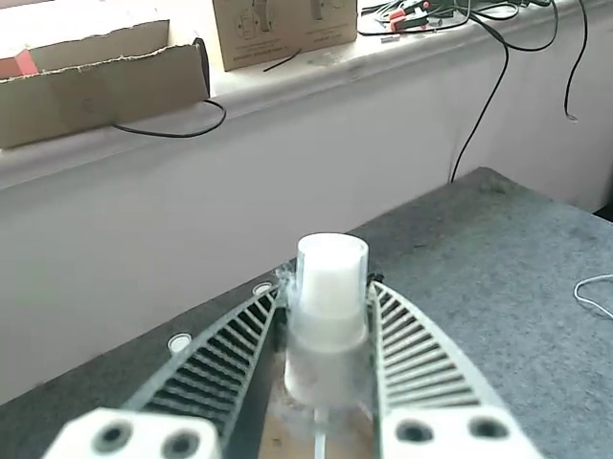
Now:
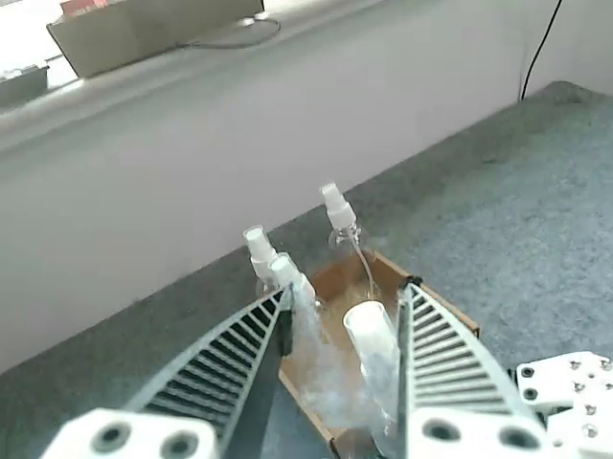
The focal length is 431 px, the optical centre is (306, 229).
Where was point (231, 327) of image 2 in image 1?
on the gripper
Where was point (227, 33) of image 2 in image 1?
[166, 116]
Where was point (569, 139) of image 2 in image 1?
[492, 231]
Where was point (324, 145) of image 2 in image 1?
[261, 220]
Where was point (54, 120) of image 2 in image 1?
out of view
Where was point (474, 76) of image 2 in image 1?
[410, 161]
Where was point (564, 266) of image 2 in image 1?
[484, 372]
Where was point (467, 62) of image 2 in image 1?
[405, 148]
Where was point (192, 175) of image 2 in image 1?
[115, 248]
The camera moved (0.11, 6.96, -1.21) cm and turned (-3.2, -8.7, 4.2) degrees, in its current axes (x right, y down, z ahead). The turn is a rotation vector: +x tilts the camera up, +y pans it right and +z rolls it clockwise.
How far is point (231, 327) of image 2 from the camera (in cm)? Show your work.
Same point in image 1: it moves with the camera, so can't triangulate
Depth: about 11.3 cm
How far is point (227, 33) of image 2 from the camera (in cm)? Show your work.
Same point in image 1: (166, 116)
Lens distortion: small
Without the rotation = (166, 116) rotated by (3.2, 8.7, -4.2) degrees = (225, 103)
Shift in y = 103 - 33 = 70 px
Pixels from centre = 103 - 229 = -126 px
Depth = (focal length * move down - pixels from centre * move ahead) / shift = (431 * 6.96 - (-126) * (-1.21)) / 70 = (2999.76 - 152.46) / 70 = 2847.3 / 70 = 40.7 cm
